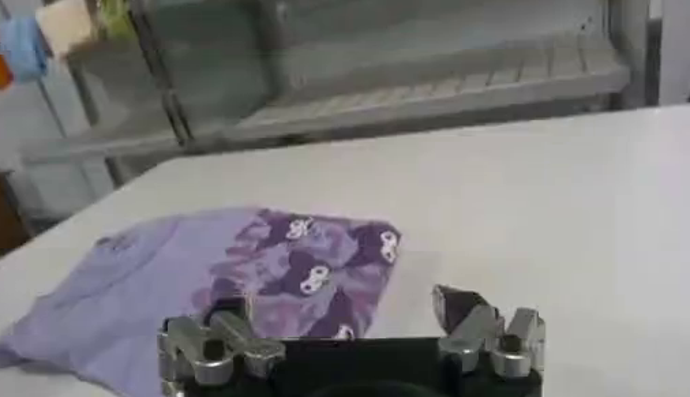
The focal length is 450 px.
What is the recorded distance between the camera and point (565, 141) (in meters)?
0.445

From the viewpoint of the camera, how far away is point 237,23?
1.283m

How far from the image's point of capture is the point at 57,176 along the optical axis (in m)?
2.358

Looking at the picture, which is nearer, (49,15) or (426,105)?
(426,105)

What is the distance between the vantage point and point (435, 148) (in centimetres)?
51.6

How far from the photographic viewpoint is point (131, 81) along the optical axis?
172.2 cm

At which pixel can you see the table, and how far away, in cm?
(606,220), 31.1 cm

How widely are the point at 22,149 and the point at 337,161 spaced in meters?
1.629

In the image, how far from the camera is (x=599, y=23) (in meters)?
1.073

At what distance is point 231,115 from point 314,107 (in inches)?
9.68

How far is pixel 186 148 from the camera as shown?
1122 mm

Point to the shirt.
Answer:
(222, 287)

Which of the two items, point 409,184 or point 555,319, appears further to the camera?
point 409,184

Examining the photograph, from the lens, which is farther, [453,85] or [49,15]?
[49,15]

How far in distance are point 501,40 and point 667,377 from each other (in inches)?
44.30

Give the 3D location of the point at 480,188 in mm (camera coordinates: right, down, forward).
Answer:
(120, -8, 401)

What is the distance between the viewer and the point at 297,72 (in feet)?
4.708

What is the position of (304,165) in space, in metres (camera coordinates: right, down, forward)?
(-0.052, -0.041, 0.578)

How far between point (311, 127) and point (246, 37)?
43.5 cm
